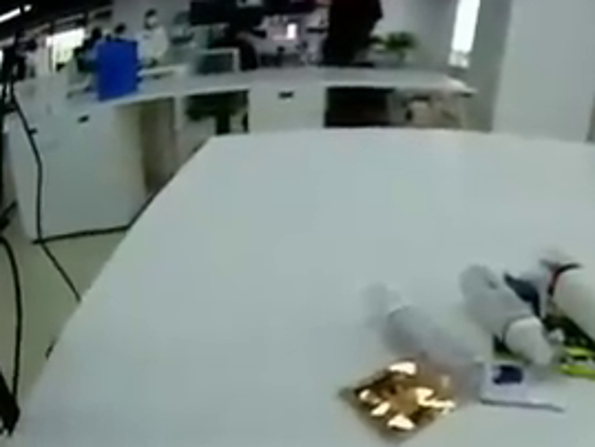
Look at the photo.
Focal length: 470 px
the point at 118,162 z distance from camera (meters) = 2.59
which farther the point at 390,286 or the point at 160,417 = point at 390,286
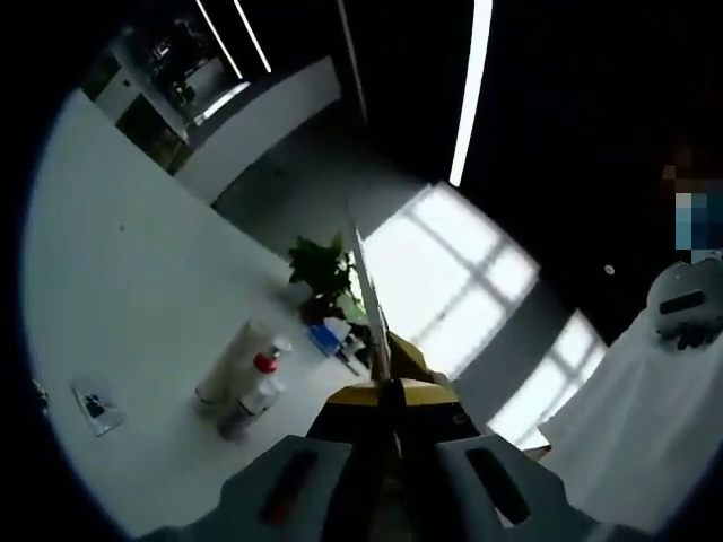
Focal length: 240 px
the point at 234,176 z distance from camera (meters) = 2.25
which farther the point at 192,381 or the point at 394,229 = point at 394,229
